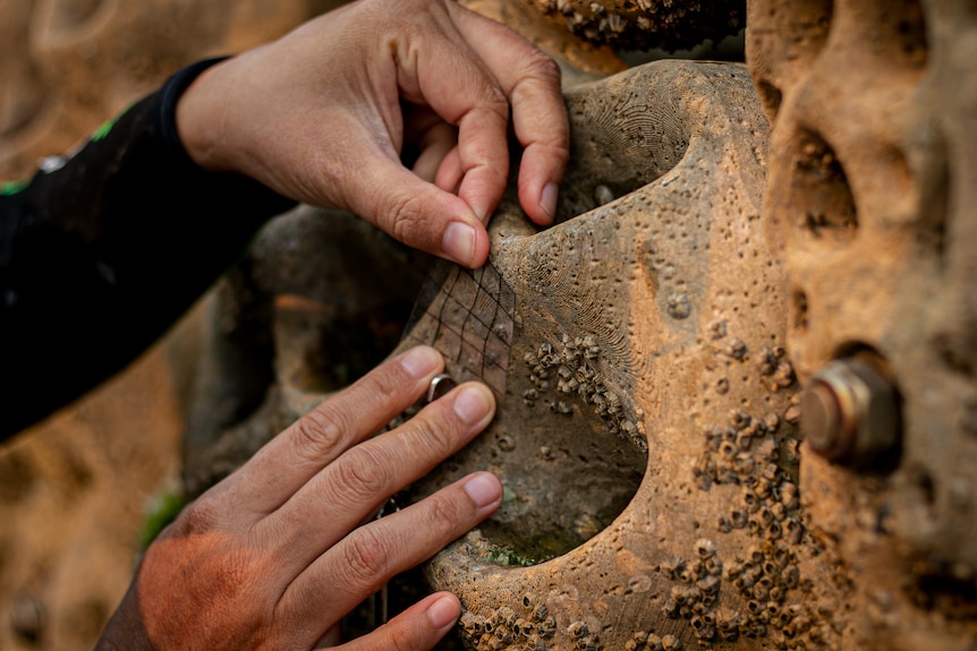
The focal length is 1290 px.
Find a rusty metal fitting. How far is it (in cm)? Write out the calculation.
Pixel: (850, 412)
Opposite edges: (841, 359), (859, 463)
Apparent size = √((859 - 841)² + (463 - 359)²) = 106 px
Physical size ≈ 3.6 cm
Distance from the camera = focal length × physical size / apparent size = 1290 × 3.6 / 106 = 43.8 cm
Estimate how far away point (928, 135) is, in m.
0.426
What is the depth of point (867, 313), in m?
0.443
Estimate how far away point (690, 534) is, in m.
0.524
